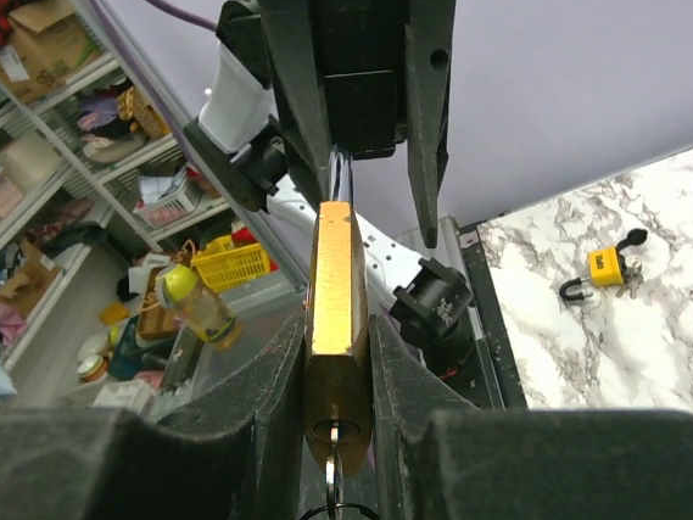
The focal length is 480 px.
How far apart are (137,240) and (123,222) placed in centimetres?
13.0

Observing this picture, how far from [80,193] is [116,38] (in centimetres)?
226.6

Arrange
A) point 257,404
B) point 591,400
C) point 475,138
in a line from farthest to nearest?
point 475,138
point 591,400
point 257,404

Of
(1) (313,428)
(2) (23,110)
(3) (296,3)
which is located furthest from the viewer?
(2) (23,110)

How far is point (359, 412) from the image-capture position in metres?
0.108

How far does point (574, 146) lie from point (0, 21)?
2.095 metres

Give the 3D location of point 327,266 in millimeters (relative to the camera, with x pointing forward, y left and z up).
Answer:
(117, 5, -1)

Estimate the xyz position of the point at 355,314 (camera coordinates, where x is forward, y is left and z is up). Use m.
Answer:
(0.111, -0.002, -0.013)

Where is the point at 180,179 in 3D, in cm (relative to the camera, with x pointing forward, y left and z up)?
(233.7, 80.2, 38.9)

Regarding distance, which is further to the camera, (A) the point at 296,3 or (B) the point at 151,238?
(B) the point at 151,238

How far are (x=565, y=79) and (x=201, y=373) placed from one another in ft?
2.470

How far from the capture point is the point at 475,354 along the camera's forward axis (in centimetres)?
60.3

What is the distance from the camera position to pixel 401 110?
0.249 meters

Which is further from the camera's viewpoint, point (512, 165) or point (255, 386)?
point (512, 165)

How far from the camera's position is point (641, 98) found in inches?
27.11

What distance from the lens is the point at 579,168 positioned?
29.99 inches

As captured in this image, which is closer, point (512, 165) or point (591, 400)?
point (591, 400)

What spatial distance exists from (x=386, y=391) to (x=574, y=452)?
0.057 m

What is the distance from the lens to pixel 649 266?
1.896 feet

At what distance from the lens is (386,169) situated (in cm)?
78.4

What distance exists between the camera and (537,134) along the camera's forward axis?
72.9 centimetres

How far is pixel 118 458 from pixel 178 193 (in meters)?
2.423

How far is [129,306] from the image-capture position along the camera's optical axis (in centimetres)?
267.2
